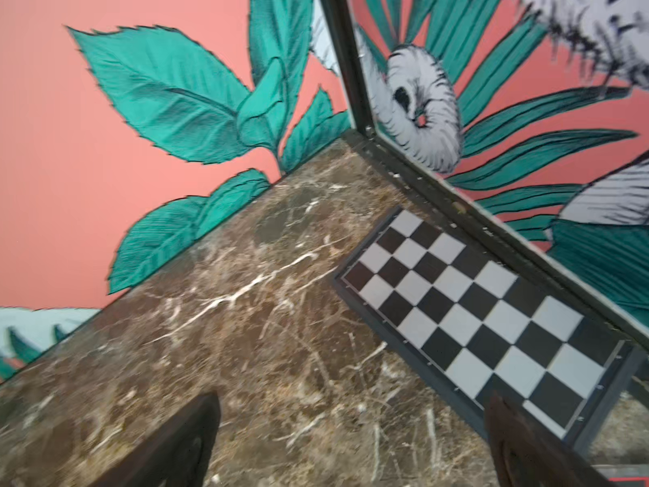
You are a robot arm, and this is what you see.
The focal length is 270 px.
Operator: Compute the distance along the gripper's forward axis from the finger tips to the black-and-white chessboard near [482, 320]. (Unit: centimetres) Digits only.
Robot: 13.5
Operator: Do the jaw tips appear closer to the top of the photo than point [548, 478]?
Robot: yes
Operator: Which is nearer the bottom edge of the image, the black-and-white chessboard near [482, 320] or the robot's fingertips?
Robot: the robot's fingertips
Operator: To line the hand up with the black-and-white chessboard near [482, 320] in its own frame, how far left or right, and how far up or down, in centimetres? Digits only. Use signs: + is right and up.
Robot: (12.0, -7.7)
